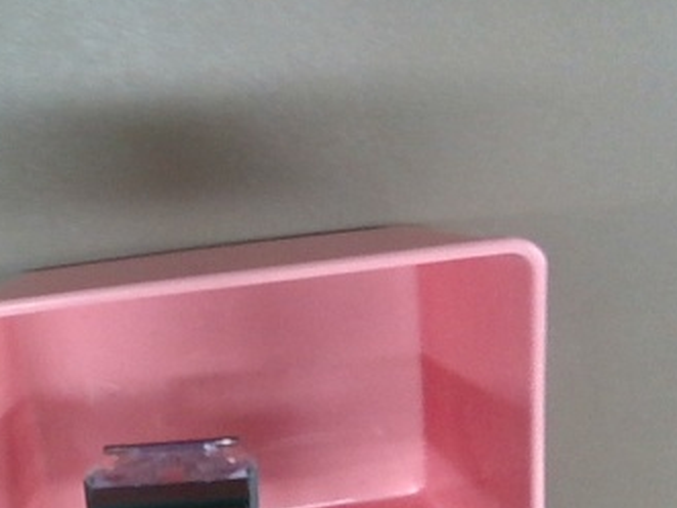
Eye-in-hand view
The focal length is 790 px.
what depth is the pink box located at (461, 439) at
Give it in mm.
approximately 252 mm
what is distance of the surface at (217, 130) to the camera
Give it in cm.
approximately 23.8 cm
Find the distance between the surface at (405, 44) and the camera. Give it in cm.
approximately 24.7 cm
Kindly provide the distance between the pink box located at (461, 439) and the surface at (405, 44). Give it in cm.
approximately 12.2 cm
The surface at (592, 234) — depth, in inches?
approximately 10.7 in
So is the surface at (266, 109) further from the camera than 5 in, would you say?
yep
